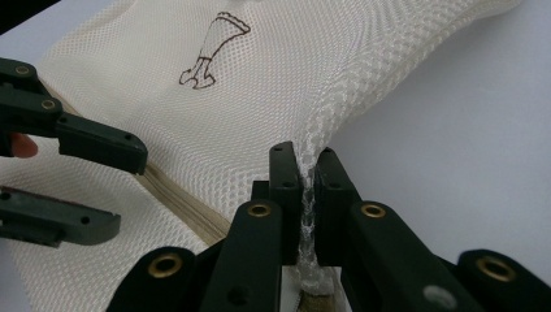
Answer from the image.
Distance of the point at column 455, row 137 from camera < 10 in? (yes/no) yes
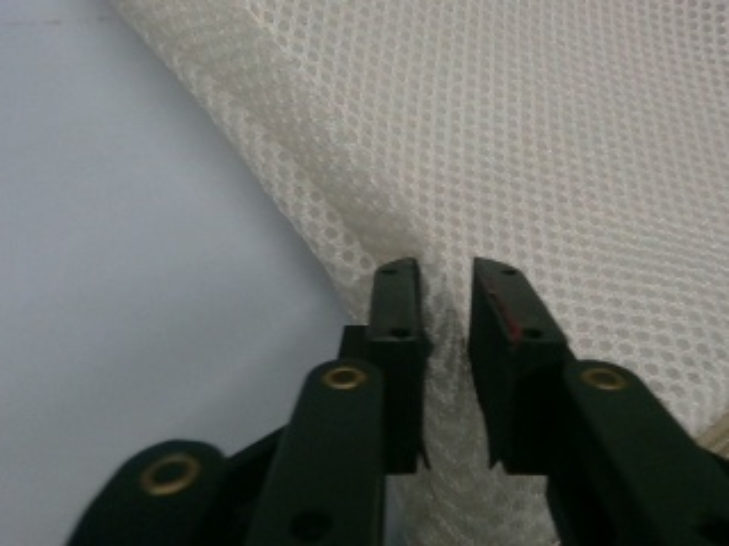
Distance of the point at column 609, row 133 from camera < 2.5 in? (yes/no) no
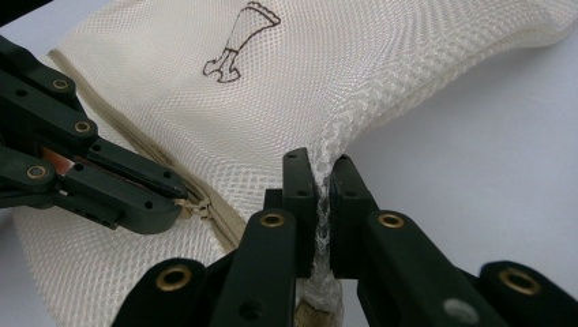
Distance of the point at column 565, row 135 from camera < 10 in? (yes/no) yes
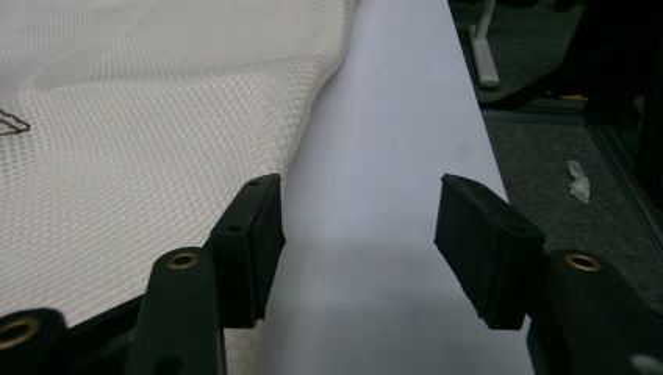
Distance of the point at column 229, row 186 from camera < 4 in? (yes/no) no
